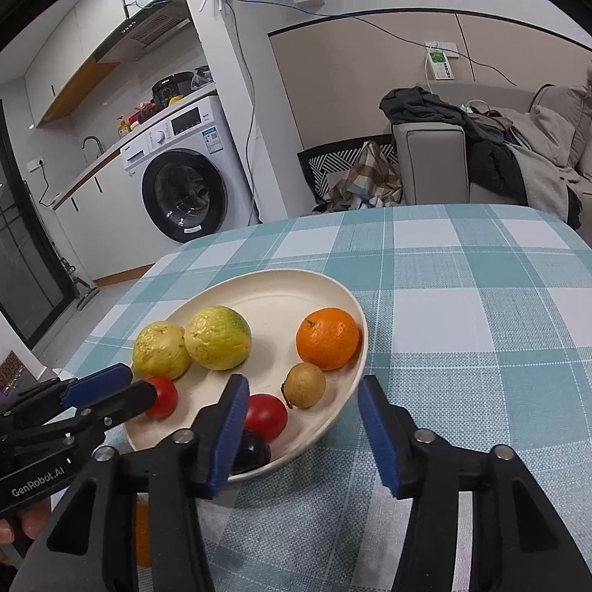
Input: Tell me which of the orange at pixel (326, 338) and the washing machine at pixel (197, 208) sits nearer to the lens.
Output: Closer: the orange
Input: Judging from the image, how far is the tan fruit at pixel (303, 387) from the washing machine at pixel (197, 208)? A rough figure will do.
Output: It's about 1336 mm.
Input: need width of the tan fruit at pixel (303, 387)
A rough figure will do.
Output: I'd estimate 23 mm.
